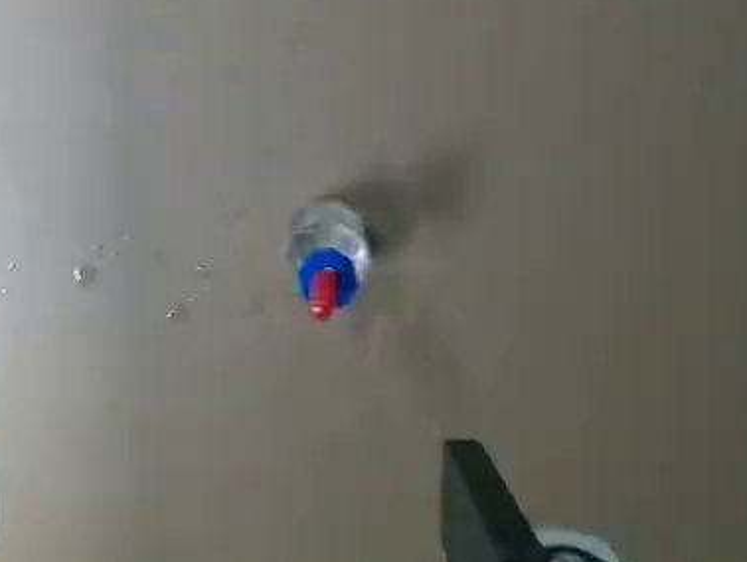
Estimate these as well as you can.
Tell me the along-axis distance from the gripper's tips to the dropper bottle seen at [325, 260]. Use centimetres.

28.6

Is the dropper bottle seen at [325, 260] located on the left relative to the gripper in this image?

no

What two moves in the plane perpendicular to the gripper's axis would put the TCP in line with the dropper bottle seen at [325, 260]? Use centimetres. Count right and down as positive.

[4.3, 2.5]

